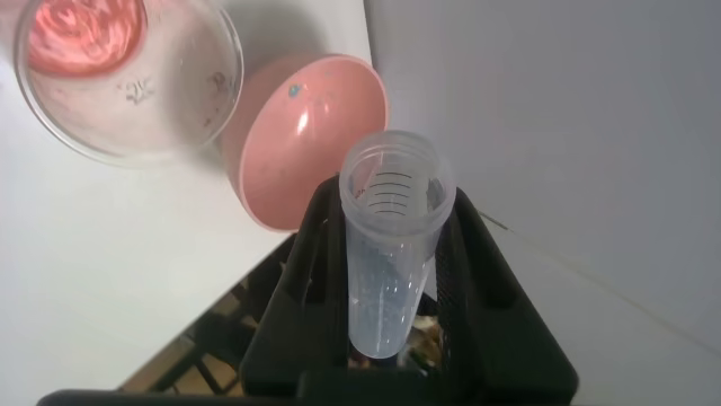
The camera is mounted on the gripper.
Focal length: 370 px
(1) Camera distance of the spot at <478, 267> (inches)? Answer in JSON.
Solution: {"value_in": 3.5}
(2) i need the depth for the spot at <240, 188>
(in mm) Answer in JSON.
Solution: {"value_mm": 242}
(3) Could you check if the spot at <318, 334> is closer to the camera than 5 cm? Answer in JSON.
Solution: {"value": false}
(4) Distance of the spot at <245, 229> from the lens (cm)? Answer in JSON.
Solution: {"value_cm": 37.5}
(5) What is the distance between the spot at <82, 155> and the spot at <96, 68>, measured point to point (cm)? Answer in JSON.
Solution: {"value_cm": 5.7}
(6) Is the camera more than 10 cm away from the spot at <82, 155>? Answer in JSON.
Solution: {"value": true}
